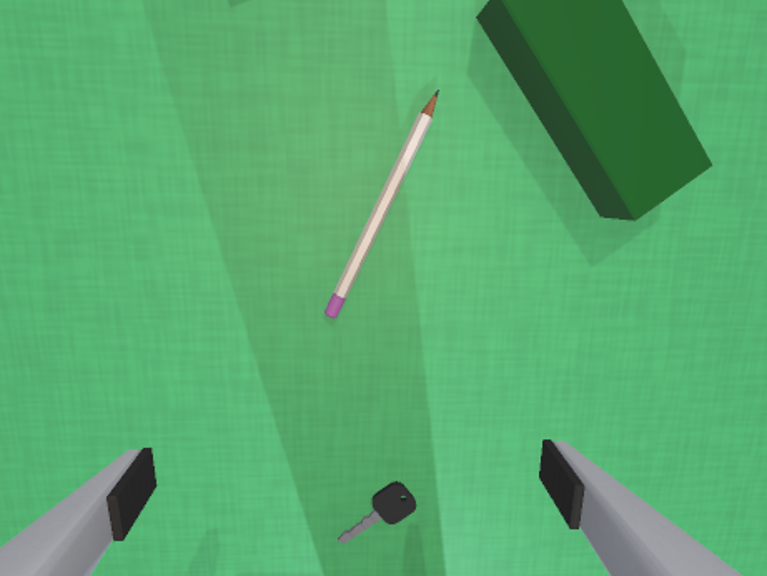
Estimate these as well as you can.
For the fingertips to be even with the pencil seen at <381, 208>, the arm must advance 4.8 inches.
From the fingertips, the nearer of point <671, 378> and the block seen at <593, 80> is the block seen at <593, 80>.
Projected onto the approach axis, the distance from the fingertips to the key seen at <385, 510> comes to 4.7 inches.
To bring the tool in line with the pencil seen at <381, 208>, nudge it right.
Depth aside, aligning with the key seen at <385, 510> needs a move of 0.7 inches to the right and 4.7 inches down.
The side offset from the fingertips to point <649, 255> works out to 6.3 inches to the right.
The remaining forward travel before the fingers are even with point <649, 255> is 5.1 inches.
